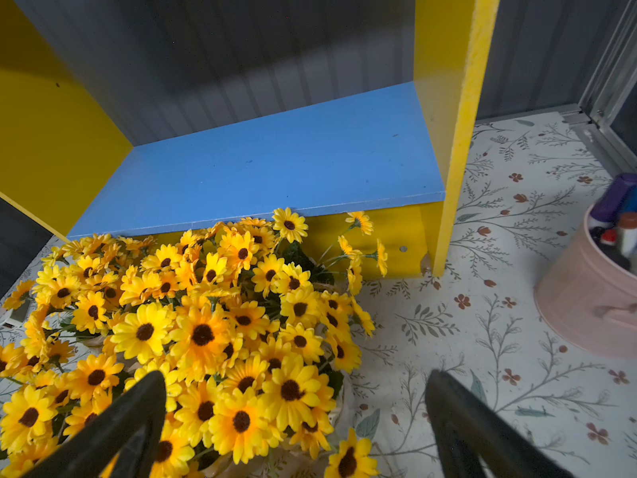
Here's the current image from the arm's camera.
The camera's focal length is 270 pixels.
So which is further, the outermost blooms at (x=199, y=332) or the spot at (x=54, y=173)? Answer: the spot at (x=54, y=173)
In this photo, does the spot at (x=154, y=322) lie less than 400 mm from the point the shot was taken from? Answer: yes
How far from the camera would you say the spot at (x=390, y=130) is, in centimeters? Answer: 32.0 cm
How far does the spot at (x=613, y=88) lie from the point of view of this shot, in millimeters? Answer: 453 mm
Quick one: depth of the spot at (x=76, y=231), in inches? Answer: 14.1 in
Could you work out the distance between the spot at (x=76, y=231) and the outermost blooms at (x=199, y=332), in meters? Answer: 0.333 m
